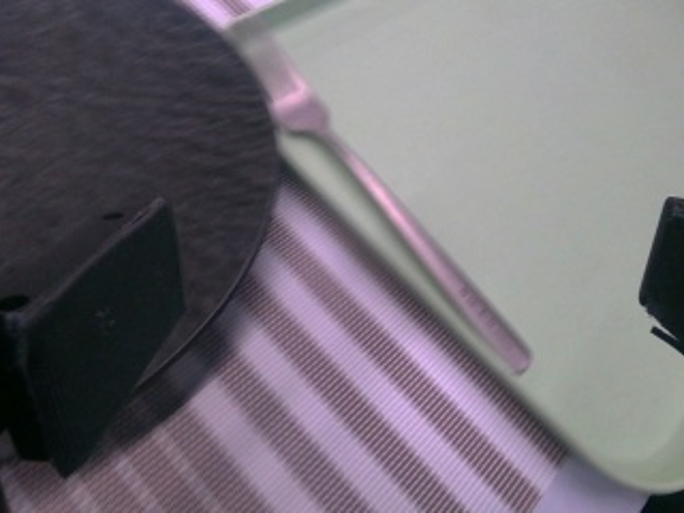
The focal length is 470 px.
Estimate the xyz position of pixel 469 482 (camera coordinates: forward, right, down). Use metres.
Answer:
(0.155, 0.044, 0.078)

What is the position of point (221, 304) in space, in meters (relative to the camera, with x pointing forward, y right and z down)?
(0.153, -0.038, 0.015)

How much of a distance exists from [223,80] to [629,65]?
232 mm

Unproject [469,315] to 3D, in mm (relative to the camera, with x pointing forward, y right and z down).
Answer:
(181, 51, 23)

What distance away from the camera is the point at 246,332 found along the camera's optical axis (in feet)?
0.565

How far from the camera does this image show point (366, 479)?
153 millimetres

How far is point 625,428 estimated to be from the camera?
167 millimetres

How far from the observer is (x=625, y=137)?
0.766 feet

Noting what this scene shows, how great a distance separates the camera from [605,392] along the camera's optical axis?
0.173 meters

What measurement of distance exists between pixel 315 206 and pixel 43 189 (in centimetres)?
10.0

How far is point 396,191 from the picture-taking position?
0.665 feet

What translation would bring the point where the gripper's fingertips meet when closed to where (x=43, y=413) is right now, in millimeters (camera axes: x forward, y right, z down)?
(-46, -51, 24)

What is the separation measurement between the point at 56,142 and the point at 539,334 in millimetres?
205

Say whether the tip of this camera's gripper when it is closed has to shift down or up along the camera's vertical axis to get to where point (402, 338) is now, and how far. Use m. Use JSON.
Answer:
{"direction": "down", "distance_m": 0.036}

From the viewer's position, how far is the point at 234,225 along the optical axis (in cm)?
16.9

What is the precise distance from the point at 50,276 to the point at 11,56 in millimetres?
191

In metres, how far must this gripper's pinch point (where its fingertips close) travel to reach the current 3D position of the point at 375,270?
0.082

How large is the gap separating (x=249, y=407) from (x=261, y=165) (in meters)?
0.088

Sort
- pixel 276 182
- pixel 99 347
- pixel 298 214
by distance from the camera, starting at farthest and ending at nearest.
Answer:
pixel 298 214 → pixel 276 182 → pixel 99 347

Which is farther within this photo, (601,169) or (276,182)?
(601,169)

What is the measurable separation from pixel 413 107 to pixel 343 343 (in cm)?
12.2

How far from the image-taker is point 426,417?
16.4 centimetres

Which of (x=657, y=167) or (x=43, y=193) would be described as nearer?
(x=43, y=193)

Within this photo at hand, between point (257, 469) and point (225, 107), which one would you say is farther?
point (225, 107)

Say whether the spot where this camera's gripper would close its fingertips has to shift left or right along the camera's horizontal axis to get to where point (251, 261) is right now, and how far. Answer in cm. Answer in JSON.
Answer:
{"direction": "left", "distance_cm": 4.5}

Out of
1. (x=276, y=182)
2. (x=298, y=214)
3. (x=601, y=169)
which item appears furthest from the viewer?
(x=601, y=169)

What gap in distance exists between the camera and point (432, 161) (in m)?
0.212
